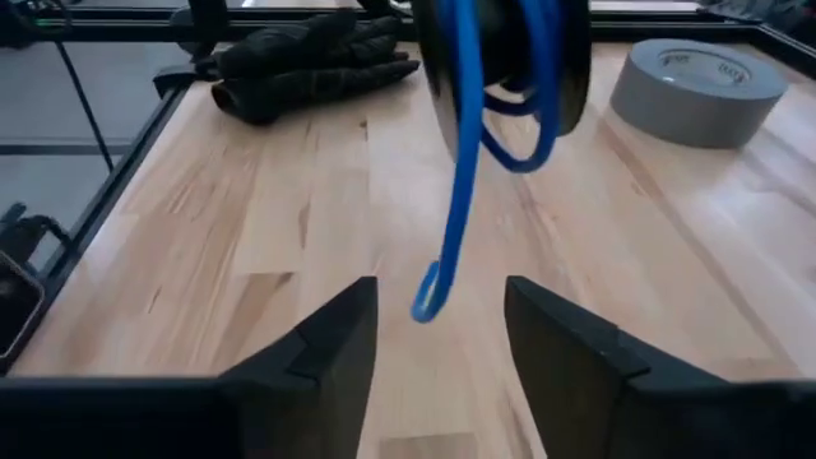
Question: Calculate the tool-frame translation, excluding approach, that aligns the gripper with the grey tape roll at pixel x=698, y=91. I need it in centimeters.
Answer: Move 24 centimeters right and 4 centimeters up.

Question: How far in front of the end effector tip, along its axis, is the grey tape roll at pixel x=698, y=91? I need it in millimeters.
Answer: The grey tape roll at pixel x=698, y=91: 272 millimeters.

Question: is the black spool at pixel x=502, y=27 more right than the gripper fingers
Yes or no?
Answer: Yes

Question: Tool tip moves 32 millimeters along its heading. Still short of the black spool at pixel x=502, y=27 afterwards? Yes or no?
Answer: No

